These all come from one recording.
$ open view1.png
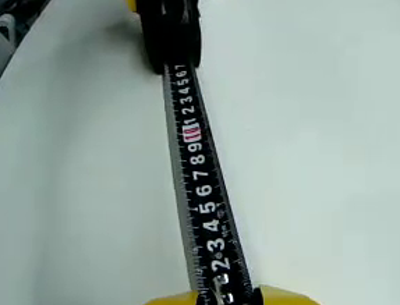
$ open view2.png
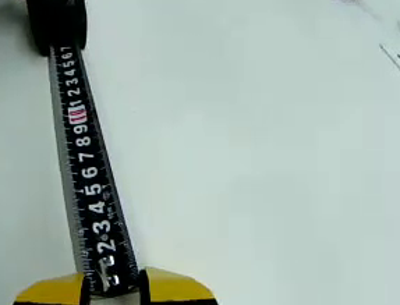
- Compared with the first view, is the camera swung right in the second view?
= yes
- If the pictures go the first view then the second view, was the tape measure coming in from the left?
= no
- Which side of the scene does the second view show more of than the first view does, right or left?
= right
